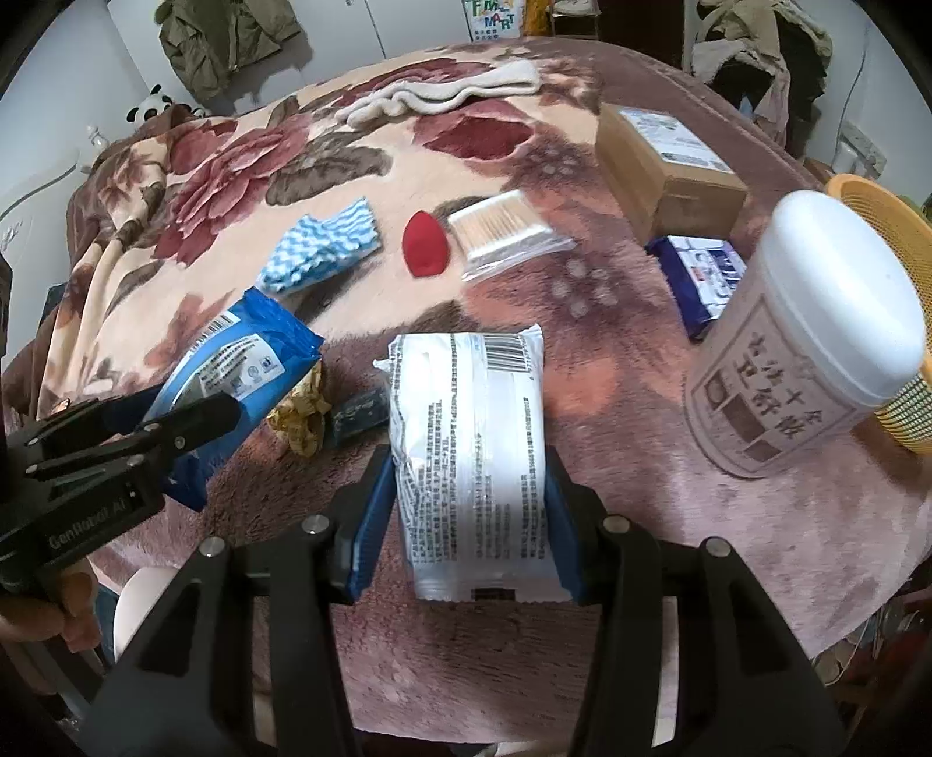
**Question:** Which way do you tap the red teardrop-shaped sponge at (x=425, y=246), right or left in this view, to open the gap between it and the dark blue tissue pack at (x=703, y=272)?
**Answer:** left

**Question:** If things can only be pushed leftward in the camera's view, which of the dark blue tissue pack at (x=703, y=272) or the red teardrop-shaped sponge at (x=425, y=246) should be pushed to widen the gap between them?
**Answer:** the red teardrop-shaped sponge

